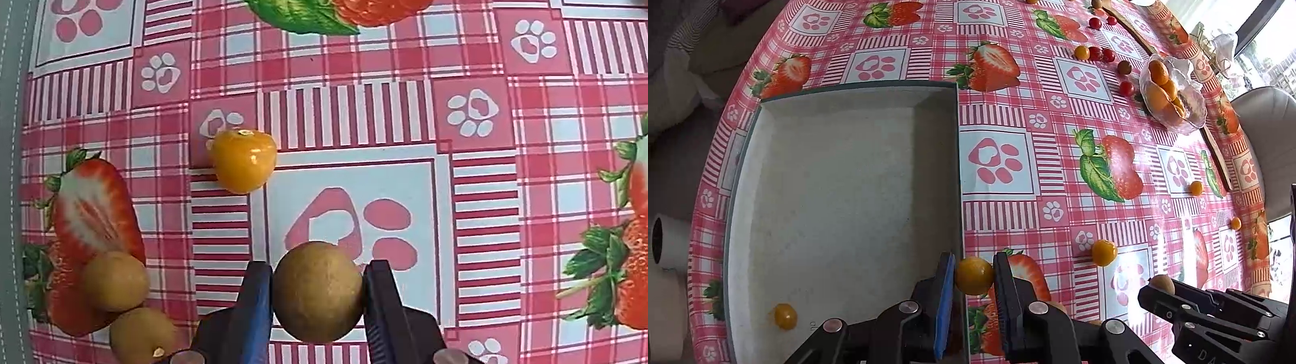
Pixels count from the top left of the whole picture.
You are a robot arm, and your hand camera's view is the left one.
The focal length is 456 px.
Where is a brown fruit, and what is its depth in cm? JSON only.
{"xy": [317, 292], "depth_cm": 10.3}
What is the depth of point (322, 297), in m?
0.10
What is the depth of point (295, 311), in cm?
10.4
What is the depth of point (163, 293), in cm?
17.6
